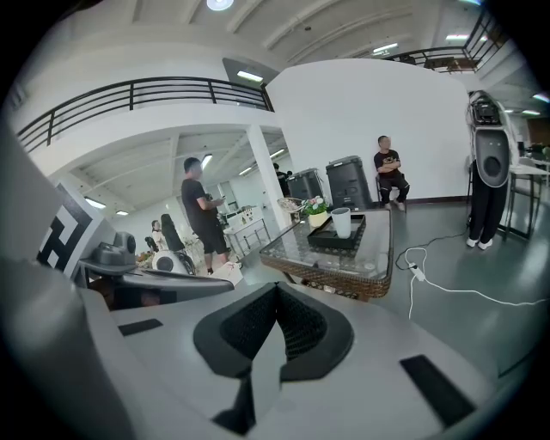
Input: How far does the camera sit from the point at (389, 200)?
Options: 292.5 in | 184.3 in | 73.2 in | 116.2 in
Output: 73.2 in
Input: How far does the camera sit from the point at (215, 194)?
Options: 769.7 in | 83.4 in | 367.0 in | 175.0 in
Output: 175.0 in
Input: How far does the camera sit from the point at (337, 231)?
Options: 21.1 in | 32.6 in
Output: 21.1 in
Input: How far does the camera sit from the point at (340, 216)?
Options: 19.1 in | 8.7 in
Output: 19.1 in
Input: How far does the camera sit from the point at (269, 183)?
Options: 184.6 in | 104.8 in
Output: 104.8 in
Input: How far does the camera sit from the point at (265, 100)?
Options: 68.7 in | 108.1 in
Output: 108.1 in
